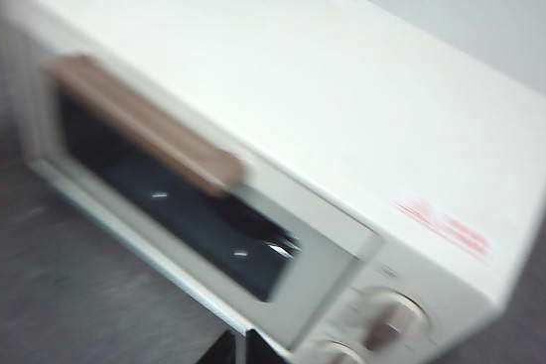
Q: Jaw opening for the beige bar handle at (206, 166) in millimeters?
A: 23 millimeters.
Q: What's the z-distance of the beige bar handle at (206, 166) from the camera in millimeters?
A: 236 millimeters.
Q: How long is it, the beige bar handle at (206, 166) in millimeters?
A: 127 millimeters.
